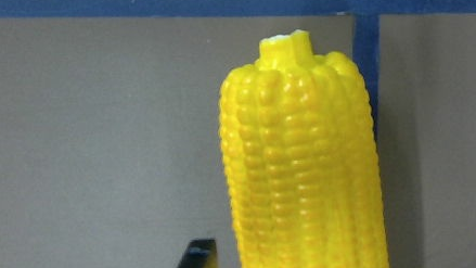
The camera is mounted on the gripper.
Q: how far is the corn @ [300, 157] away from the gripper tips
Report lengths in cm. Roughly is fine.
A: 4 cm.
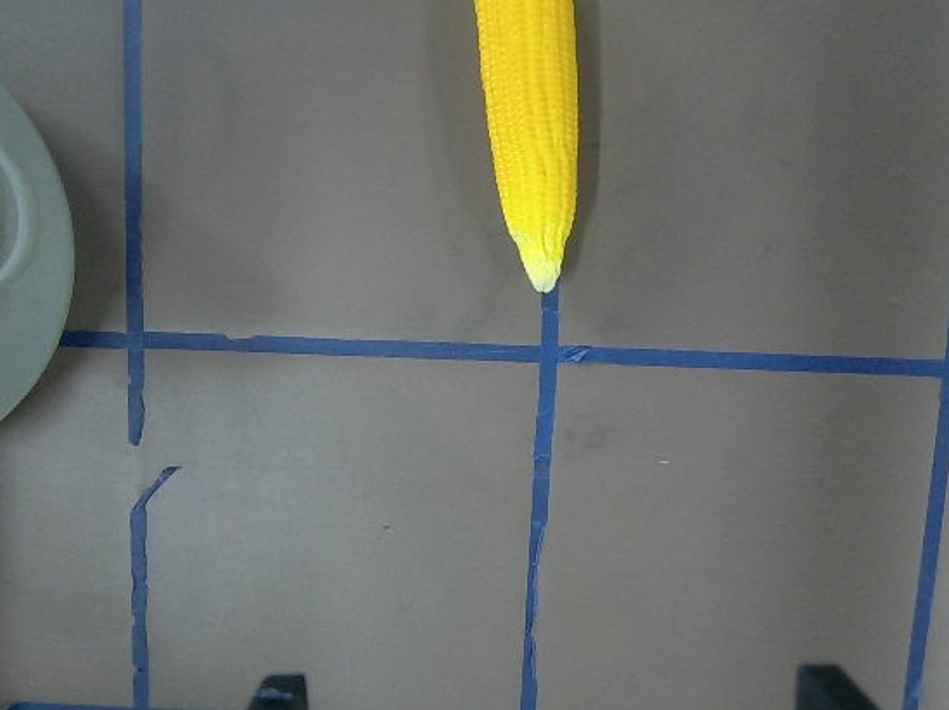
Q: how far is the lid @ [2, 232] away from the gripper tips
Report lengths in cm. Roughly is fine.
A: 34 cm.
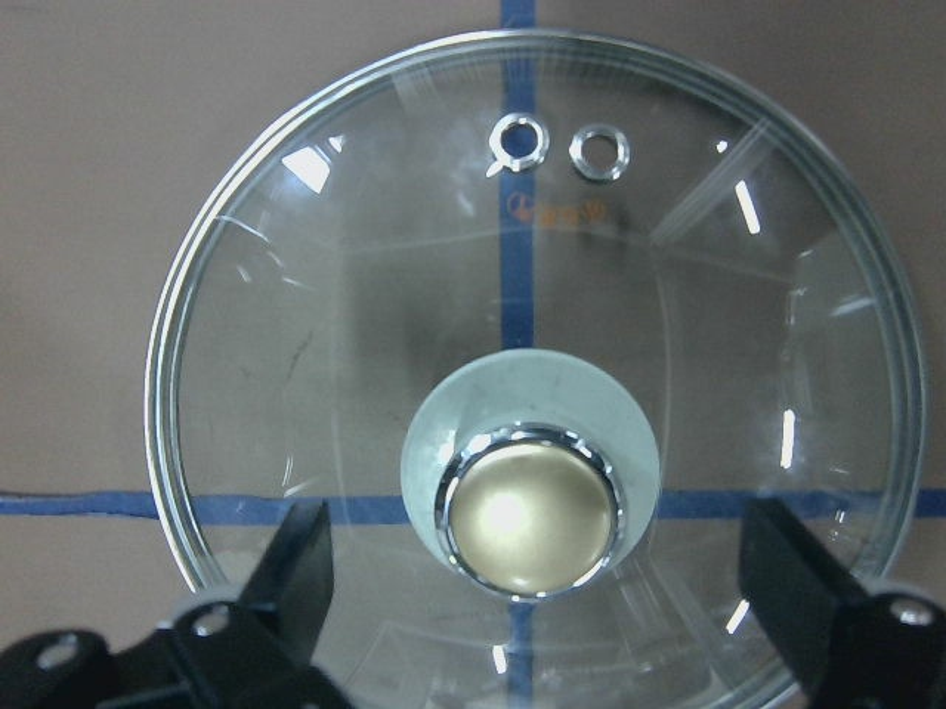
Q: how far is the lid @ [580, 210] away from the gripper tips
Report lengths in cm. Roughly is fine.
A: 9 cm.
